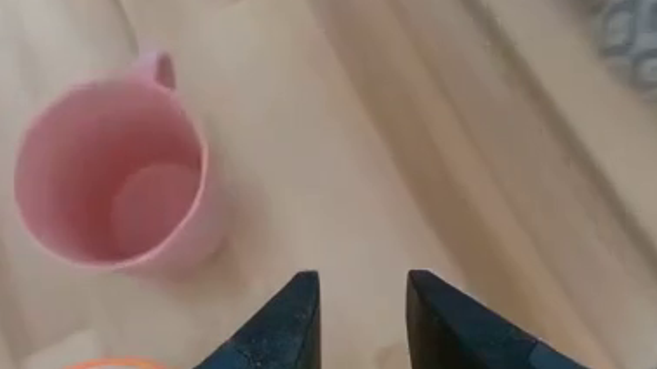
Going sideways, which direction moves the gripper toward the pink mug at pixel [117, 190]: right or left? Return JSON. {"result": "left"}
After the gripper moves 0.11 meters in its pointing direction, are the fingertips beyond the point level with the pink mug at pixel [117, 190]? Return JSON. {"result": false}
